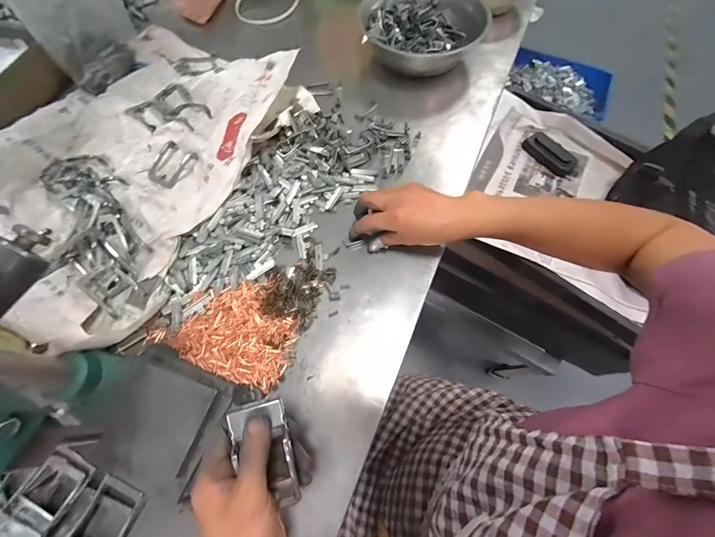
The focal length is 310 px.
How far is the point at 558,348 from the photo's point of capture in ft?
2.188

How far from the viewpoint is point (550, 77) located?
4.196 ft

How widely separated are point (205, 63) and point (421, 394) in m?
0.640

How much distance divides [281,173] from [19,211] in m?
0.300

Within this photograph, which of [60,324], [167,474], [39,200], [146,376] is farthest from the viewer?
[39,200]

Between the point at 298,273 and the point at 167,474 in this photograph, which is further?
the point at 298,273

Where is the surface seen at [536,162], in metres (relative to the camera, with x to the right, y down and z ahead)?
(0.354, -0.211, 0.618)

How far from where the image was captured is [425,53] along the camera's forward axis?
0.483 meters

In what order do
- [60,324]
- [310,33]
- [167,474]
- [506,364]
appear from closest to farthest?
1. [167,474]
2. [60,324]
3. [310,33]
4. [506,364]

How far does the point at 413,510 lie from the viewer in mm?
353

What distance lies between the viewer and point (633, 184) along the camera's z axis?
1.726 feet

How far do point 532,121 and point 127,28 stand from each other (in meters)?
0.735

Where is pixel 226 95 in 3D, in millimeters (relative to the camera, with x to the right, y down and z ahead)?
(-185, -244, 441)

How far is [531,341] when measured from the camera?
0.704m

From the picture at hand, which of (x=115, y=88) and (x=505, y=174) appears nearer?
(x=115, y=88)

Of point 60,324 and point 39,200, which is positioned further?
point 39,200

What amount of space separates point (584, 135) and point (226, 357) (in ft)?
2.414

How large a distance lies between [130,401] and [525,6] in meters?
0.798

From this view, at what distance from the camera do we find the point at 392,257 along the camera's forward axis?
377 mm

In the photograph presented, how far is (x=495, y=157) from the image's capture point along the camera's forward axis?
62.3cm

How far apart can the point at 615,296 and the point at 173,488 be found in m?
0.623

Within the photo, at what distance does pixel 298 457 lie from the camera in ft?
0.794

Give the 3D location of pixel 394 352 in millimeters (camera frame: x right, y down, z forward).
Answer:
(40, 91, 335)
